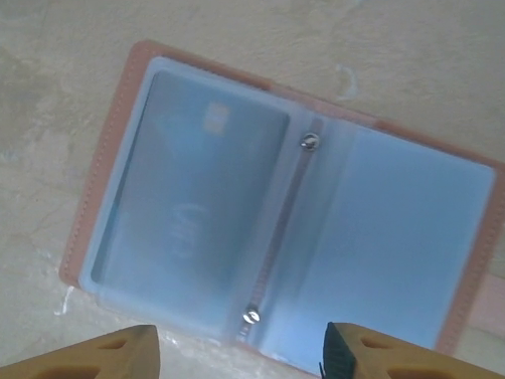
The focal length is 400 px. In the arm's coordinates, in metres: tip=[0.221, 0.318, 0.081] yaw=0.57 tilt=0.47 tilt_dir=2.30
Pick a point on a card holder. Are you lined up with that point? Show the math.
Card holder: at (256, 216)
Going straight down, the gripper lands at: (257, 285)
Error right in the picture ≈ 0.000 m
Error up in the picture ≈ 0.027 m
Picture right, in the arm's axes = (cos(yaw), sin(yaw)) = (cos(0.57), sin(0.57)) = (0.842, 0.540)
Picture up, in the arm's axes = (-sin(yaw), cos(yaw)) = (-0.540, 0.842)
Move = error right · picture right + error up · picture up = 0.000 · (0.842, 0.540) + 0.027 · (-0.540, 0.842) = (-0.015, 0.023) m
Target = tip + move = (0.221, 0.318) + (-0.015, 0.023) = (0.206, 0.341) m
Distance to move = √((-0.015)² + 0.023²) = 0.027 m
Lined up (within 0.02 m)? 0.027 ≥ 0.02, so no
